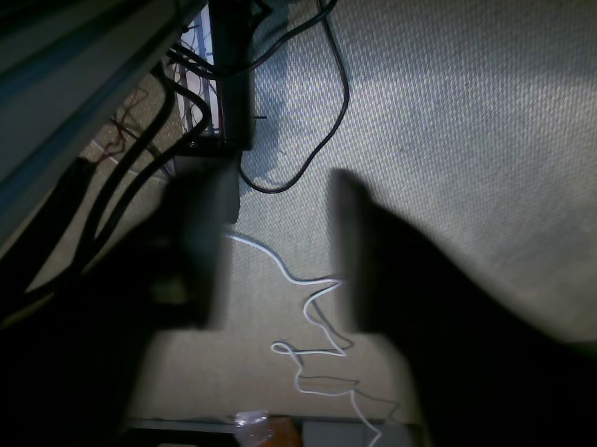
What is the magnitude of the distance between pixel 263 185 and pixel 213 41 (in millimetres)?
272

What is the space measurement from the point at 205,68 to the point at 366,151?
29.2 centimetres

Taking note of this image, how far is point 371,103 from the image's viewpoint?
0.59 metres

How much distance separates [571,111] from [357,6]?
0.37m

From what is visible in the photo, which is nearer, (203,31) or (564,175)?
(203,31)

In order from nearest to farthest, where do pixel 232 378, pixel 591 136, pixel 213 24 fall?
pixel 213 24
pixel 591 136
pixel 232 378

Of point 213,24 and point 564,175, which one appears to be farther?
point 564,175

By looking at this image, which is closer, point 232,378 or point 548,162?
point 548,162

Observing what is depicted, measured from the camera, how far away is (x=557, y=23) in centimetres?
52.2

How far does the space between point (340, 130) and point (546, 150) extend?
13.58 inches

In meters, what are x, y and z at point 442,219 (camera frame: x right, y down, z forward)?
(0.274, -0.008, 0.743)

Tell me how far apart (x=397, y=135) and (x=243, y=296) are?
1.645ft

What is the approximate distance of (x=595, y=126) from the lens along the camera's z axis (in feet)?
2.03

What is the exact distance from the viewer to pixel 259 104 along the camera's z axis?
0.59 meters

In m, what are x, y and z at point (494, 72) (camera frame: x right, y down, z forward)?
(0.283, -0.219, 0.564)

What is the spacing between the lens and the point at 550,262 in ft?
2.68

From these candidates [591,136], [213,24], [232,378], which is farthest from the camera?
[232,378]

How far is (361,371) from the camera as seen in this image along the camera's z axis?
108.7cm

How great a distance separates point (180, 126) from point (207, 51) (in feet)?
0.44

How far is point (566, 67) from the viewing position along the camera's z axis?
1.836ft

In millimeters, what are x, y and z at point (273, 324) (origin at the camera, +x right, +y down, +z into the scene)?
(-65, 257, 961)

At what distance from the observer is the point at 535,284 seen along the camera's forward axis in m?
0.86

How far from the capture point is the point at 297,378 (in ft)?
3.67
